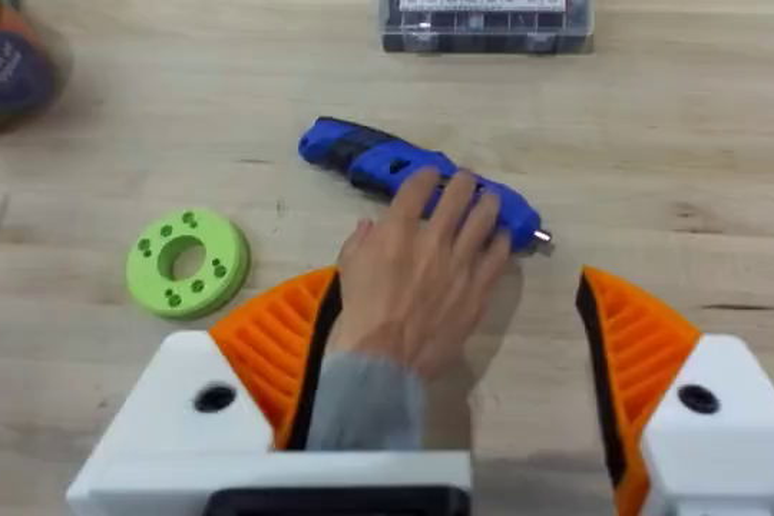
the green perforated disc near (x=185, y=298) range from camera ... 39.1 cm
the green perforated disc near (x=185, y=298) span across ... 8.9 cm
